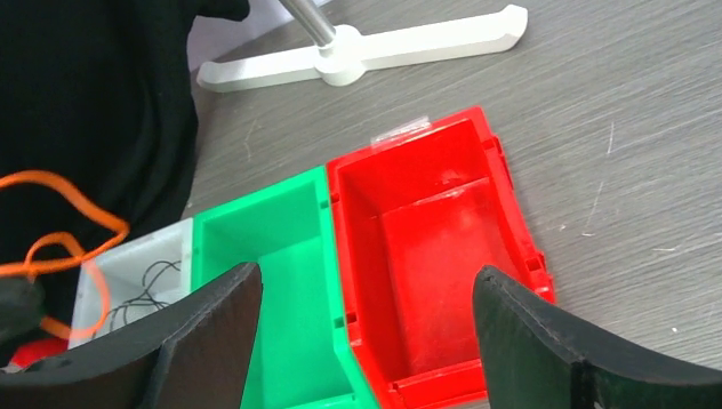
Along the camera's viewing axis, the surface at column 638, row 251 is 12.8 in out.
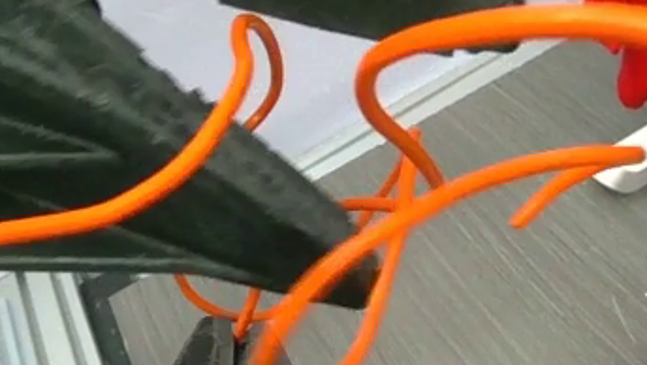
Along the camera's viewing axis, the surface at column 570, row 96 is 25.8 in out.
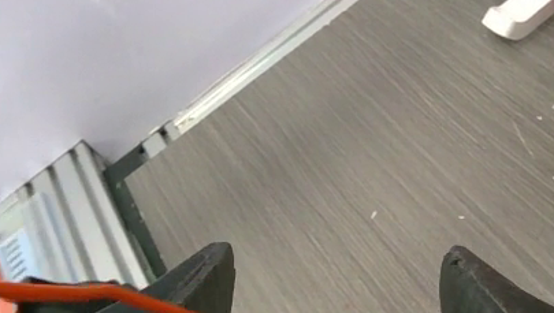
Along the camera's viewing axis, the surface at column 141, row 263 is 21.6 in out.
